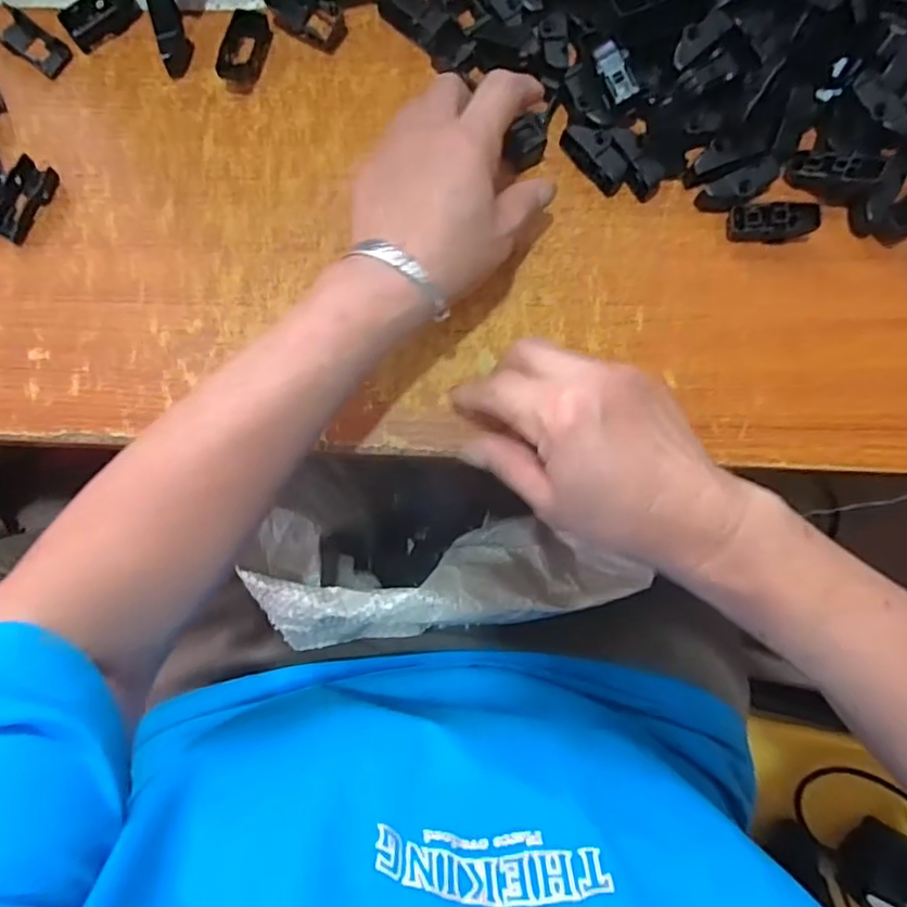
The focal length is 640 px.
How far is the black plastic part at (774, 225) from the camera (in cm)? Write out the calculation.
Opposite edges: (726, 222), (821, 222)
Actual size ≈ 5.6 cm
Size in pixels = 821 - 726 = 95 px
Depth = focal length * actual size / size in pixels = 640 * 5.6 / 95 = 37.7 cm
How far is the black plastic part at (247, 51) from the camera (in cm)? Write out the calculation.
Opposite edges: (258, 10), (230, 88)
Actual size ≈ 5.3 cm
Size in pixels = sqrt((258 - 230)^2 + (88 - 10)^2) = 83 px
Depth = focal length * actual size / size in pixels = 640 * 5.3 / 83 = 40.9 cm
